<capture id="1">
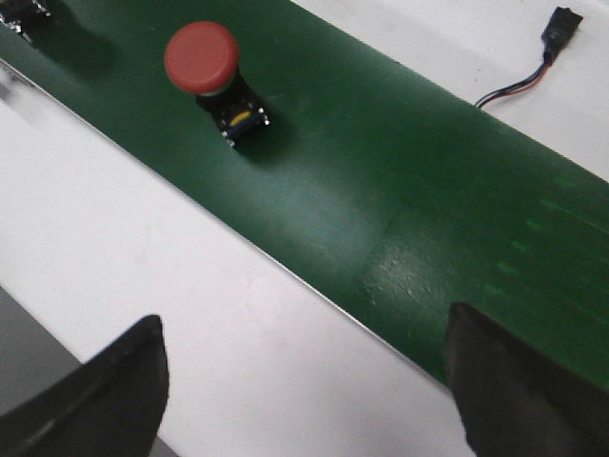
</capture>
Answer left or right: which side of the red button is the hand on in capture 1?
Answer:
Right
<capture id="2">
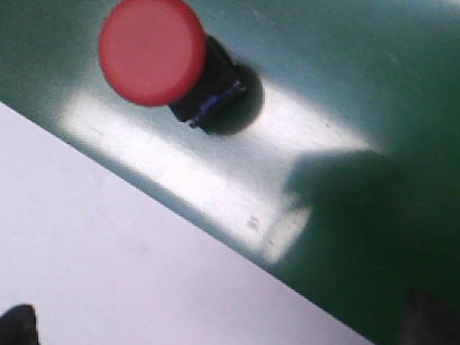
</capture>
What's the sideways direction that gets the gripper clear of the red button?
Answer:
Right
